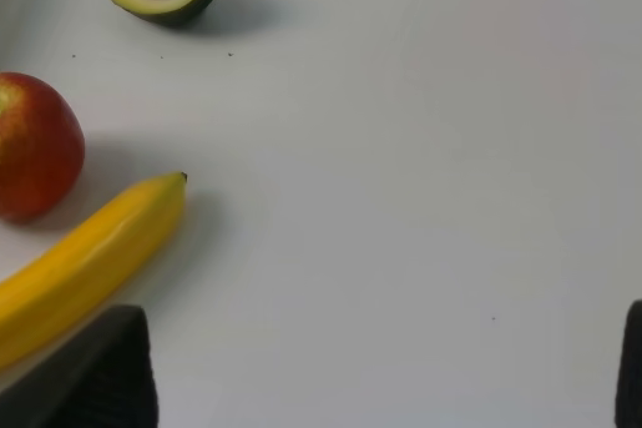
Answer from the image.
the way the red apple at column 16, row 145 has to move sideways to be horizontally centred in the shot: right.
The vertical direction in the picture that takes the yellow banana at column 67, row 271 to the red apple at column 16, row 145 is up.
The gripper backs away from the yellow banana at column 67, row 271 by moving to the right.
